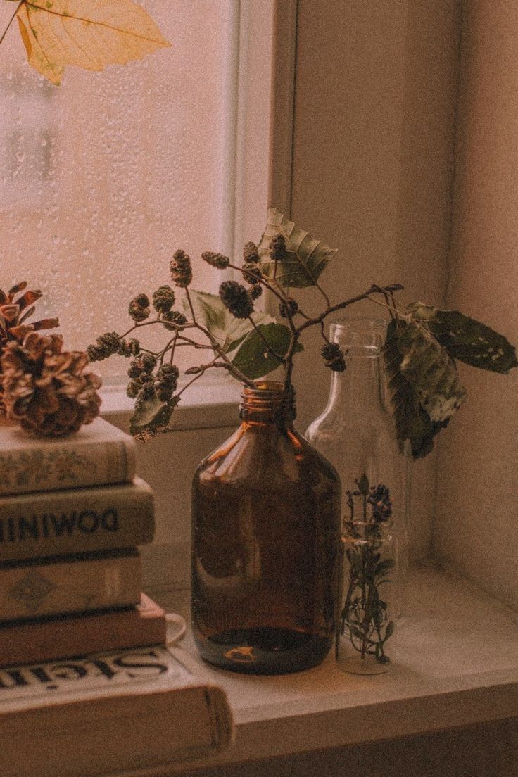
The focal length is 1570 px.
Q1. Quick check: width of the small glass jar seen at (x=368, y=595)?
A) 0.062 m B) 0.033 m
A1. B)

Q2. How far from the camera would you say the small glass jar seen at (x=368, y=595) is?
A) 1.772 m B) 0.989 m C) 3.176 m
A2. B)

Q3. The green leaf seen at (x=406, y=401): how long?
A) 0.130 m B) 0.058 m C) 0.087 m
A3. C)

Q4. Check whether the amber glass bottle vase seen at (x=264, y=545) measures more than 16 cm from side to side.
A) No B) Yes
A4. A)

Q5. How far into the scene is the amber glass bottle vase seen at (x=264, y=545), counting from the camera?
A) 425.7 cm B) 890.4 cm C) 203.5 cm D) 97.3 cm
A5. D)

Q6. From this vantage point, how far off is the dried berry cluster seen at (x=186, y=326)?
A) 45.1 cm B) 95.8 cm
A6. B)

